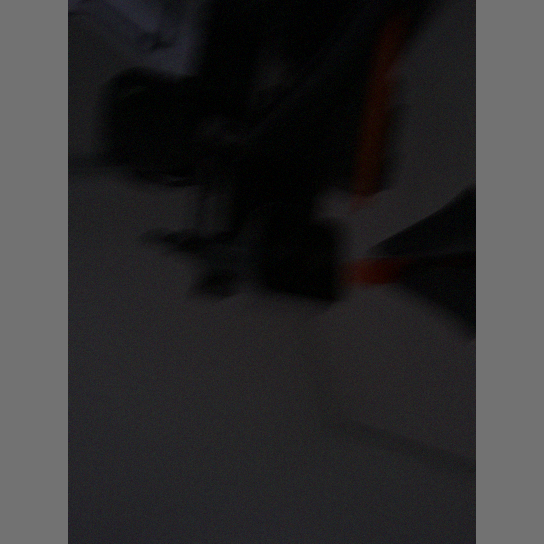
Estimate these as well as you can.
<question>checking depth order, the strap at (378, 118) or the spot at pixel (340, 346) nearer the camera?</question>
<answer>strap at (378, 118)</answer>
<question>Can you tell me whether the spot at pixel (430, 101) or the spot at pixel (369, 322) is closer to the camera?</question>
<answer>spot at pixel (430, 101)</answer>
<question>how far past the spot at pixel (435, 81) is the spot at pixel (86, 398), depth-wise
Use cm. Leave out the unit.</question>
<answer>21.5</answer>
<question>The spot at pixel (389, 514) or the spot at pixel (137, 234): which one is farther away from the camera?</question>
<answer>spot at pixel (137, 234)</answer>
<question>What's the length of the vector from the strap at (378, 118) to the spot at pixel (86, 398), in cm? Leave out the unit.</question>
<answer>81.6</answer>
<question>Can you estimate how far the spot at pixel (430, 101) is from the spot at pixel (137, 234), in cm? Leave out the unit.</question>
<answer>69.5</answer>
